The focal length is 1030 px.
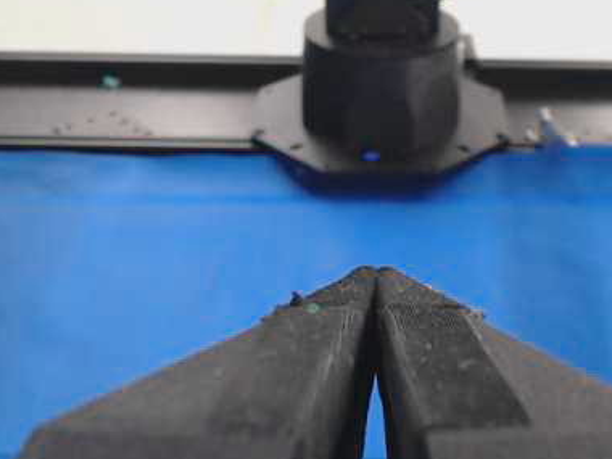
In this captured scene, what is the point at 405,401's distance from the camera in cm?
10.6

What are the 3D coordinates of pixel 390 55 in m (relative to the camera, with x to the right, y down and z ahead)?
(0.061, -0.126, 0.744)

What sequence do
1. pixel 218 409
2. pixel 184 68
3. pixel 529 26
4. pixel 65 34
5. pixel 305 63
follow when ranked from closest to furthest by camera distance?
pixel 218 409
pixel 305 63
pixel 184 68
pixel 529 26
pixel 65 34

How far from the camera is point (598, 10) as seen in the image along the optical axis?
8.450 feet

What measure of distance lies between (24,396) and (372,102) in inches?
13.03

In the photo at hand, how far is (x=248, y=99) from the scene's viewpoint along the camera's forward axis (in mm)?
920

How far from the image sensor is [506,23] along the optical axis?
250.7 cm

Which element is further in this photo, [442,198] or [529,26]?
[529,26]

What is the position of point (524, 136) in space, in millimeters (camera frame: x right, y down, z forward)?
(180, -77, 842)

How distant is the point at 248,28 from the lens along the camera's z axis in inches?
108.49

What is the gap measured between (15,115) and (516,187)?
43.4cm

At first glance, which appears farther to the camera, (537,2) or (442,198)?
(537,2)

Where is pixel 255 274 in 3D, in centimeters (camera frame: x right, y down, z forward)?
(-3.3, 3.0, 68.1)

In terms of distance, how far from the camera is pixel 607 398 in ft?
0.319

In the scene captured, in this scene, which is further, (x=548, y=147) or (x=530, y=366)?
(x=548, y=147)

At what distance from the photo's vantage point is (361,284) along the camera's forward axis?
0.153 meters

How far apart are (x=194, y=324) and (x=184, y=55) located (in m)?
0.405

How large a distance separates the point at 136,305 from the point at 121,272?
0.039 m

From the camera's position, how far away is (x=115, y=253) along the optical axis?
70.6 cm

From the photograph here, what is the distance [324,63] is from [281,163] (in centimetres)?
8.3

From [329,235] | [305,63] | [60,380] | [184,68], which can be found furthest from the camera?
[184,68]

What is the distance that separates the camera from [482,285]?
664 millimetres

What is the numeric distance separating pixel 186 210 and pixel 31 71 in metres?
0.299
